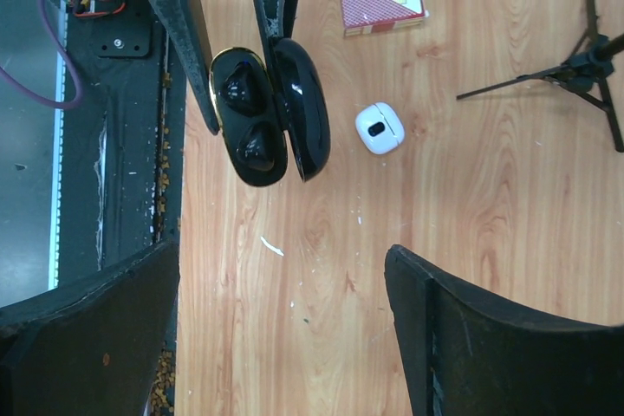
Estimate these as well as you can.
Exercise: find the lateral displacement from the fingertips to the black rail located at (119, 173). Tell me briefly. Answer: That's 0.209 metres to the left.
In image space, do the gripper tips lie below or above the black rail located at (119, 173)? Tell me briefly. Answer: In the image, the gripper tips are below the black rail located at (119, 173).
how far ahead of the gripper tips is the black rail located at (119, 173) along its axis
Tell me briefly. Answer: 0.235 metres ahead.
